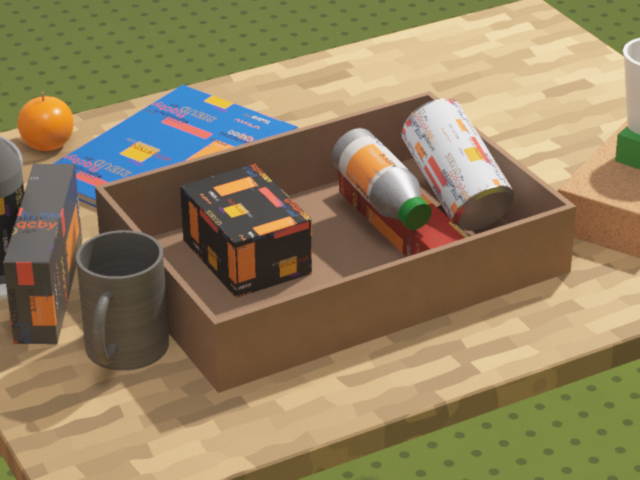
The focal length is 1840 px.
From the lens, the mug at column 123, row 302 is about 162 cm away.
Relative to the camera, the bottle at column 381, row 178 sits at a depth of 177 cm.
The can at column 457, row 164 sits 177 cm from the camera.
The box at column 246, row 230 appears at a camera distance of 172 cm.
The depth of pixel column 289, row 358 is 165 cm.
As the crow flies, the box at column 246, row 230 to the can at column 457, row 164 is 22 cm.
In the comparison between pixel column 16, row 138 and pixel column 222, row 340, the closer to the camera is pixel column 222, row 340.
